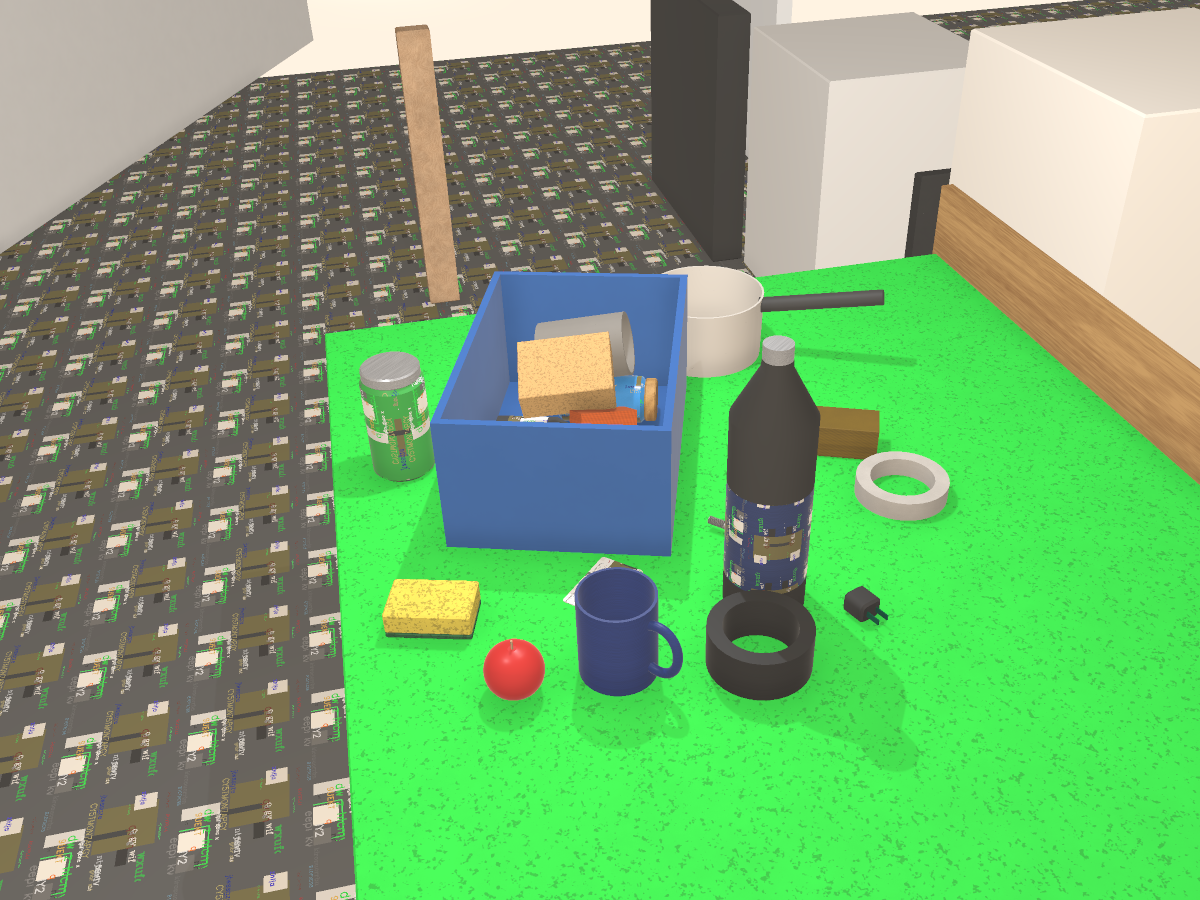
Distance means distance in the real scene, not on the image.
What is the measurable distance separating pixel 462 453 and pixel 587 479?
0.457 ft

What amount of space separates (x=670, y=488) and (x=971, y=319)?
739 mm

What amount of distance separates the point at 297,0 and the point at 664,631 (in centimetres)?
538.5

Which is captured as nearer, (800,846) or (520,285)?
(800,846)

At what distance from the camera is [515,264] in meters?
3.545

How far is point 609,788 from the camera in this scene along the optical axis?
3.398ft

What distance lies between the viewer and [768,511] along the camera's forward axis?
1125 millimetres

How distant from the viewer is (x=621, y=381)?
150.5cm

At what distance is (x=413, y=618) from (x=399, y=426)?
11.43 inches

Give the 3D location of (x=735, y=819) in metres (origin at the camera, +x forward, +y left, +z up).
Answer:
(1.003, -0.118, -0.323)

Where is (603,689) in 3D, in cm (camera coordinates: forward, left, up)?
(112.8, -0.3, -23.5)

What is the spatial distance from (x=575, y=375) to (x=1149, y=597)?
67.2 cm

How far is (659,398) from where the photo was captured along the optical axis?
1.583 meters

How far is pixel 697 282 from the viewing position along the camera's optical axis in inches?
68.06

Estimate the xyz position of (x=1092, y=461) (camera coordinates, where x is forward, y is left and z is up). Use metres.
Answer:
(1.431, -0.613, -0.014)

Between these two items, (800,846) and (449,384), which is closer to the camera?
(800,846)

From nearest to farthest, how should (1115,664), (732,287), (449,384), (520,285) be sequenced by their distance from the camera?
(1115,664), (449,384), (520,285), (732,287)

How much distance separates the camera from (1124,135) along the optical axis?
1.802 meters

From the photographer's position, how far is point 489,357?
58.64 inches

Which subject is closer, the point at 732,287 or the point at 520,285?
the point at 520,285

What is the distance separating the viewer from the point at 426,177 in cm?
312.7

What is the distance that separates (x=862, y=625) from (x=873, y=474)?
26.2cm

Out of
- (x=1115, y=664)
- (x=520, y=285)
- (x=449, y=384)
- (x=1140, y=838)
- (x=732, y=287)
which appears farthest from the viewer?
(x=732, y=287)
